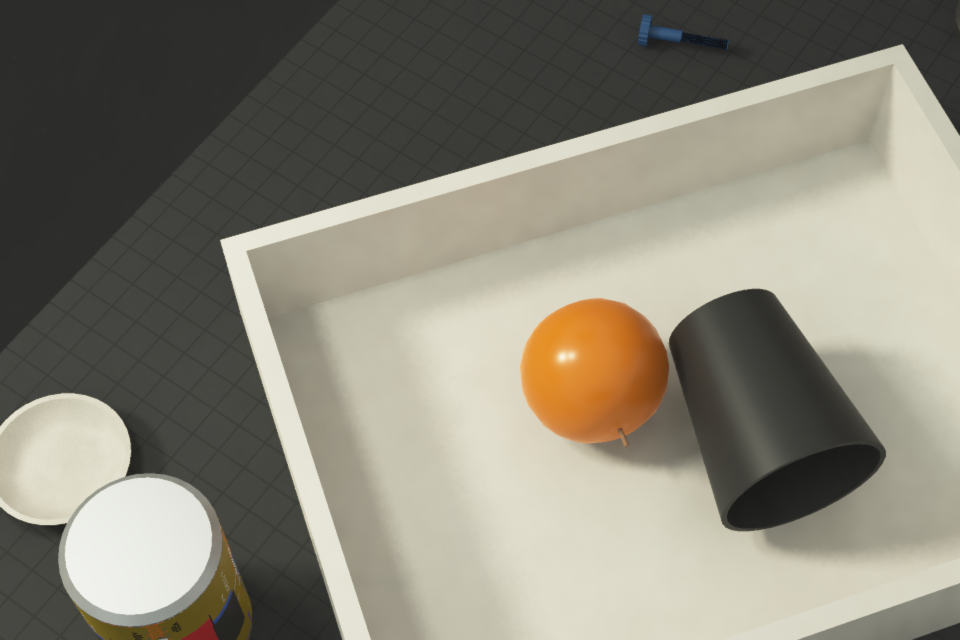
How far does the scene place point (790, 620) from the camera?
2.380ft

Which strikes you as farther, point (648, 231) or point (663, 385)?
point (648, 231)

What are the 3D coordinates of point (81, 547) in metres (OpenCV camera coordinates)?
(-0.180, 0.103, 0.709)

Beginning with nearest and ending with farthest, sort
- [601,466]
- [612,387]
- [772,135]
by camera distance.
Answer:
[612,387] → [601,466] → [772,135]

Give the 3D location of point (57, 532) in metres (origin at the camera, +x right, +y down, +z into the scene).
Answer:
(-0.223, 0.112, 0.831)

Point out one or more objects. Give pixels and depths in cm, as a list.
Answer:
- bowl [59,456]: 84.9 cm
- can [153,564]: 70.5 cm

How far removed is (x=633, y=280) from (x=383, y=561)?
0.22 metres

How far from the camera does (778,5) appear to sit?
1.01 m

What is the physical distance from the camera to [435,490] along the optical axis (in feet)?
2.75

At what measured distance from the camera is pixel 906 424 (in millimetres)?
855

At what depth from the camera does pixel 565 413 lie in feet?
2.63

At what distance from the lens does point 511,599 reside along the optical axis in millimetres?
807

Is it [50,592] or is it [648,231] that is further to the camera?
[648,231]

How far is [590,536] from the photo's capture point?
2.704ft

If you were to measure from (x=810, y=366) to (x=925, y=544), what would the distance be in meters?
0.12

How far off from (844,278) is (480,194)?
21.8 centimetres

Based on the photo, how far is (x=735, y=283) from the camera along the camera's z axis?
90.1 cm

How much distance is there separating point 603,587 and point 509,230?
215mm
